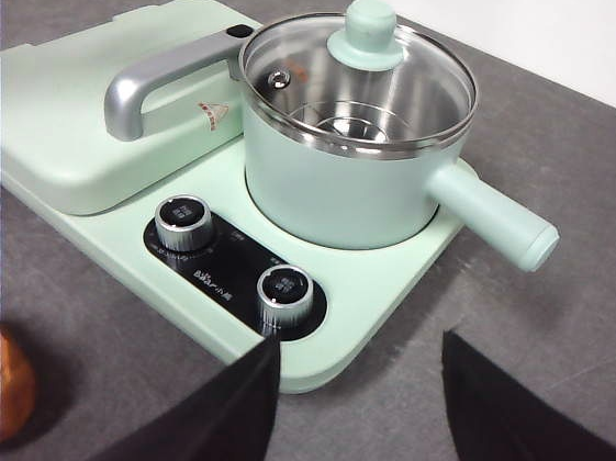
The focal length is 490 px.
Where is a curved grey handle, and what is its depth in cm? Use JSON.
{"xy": [130, 87], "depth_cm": 31.6}
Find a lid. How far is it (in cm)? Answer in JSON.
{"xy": [362, 68], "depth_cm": 30.3}
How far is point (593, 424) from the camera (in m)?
0.337
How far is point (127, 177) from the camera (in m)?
0.327
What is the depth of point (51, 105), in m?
0.344
